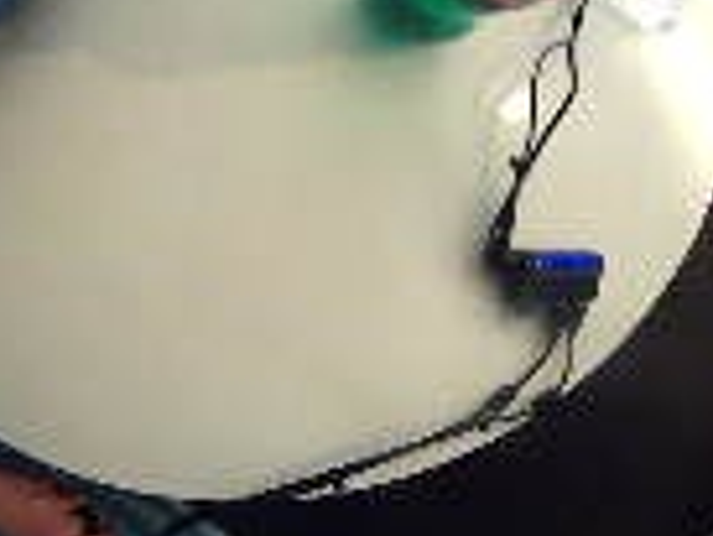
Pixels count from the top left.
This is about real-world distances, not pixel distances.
Q1. How much is the distance from the spot at [101, 91] to the spot at [242, 28]? Tell me briefly.
A1. About 7.8 cm, straight-line.

Q2. Of the spot at [242, 28] and the spot at [361, 85], which has the smaller depth? Answer in a sentence.
A2. The spot at [242, 28] sits closer.

Q3. How much is the distance from the spot at [299, 356] to the spot at [91, 39]? Answer in a sentence.
A3. I'd say 20.1 cm.

Q4. Depth-wise, which is further back, the spot at [455, 377] or the spot at [101, 91]? Answer in a sentence.
A4. That would be the spot at [455, 377].

Q5. Estimate the distance that separates the spot at [361, 85] and the spot at [273, 18]. Tell me briefly.
A5. Somewhere around 6.1 cm.

Q6. How much more distant than the spot at [91, 39] is the spot at [299, 356]? Tell me briefly.
A6. Roughly 7.9 cm farther from the camera.

